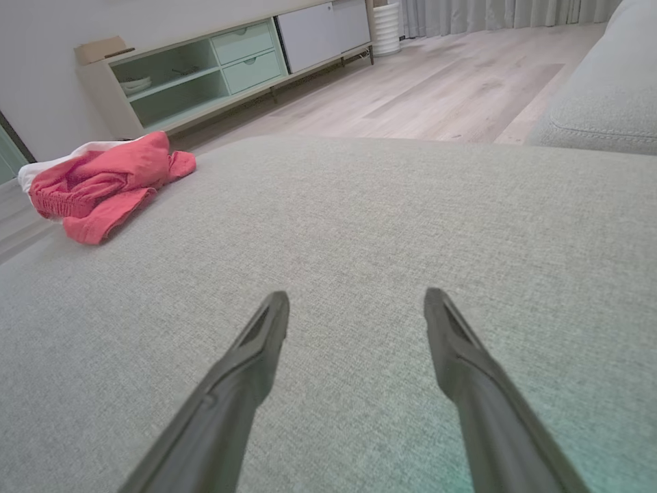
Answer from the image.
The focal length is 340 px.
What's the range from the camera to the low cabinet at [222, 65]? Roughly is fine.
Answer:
195 cm
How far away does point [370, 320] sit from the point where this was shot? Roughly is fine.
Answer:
16 cm
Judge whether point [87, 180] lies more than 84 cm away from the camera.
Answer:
no
